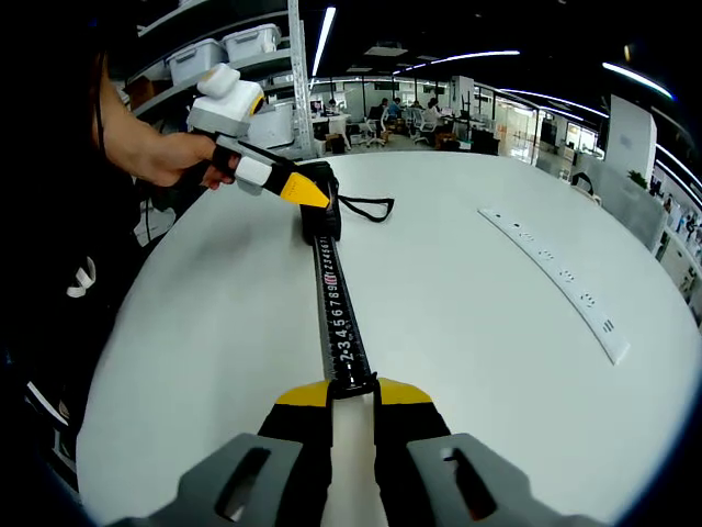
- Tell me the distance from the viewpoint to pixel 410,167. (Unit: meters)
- About 0.51 m.
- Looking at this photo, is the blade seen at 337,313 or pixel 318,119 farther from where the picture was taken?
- Farther: pixel 318,119
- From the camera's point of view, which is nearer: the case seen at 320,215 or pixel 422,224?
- the case seen at 320,215
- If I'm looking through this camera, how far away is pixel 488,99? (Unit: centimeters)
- Depth: 397 cm.
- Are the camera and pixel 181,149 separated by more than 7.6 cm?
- yes
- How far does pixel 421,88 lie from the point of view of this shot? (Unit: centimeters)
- Looks like 457 cm.
